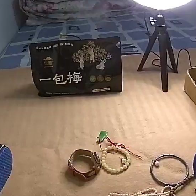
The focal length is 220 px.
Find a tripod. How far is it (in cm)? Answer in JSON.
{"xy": [163, 45], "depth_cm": 56.2}
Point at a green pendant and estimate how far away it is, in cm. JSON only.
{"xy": [102, 134], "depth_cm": 44.7}
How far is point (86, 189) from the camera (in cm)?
33.8
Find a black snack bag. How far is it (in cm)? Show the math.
Pixel: (76, 66)
Opposite edges: (31, 70), (121, 64)
Size in pixels = √((121 - 31)² + (70 - 64)²) = 90 px
Real size ≈ 23.2 cm
Depth = focal length × real size / size in pixels = 220 × 23.2 / 90 = 56.7 cm
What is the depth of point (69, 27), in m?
1.148
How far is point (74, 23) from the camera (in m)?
1.199
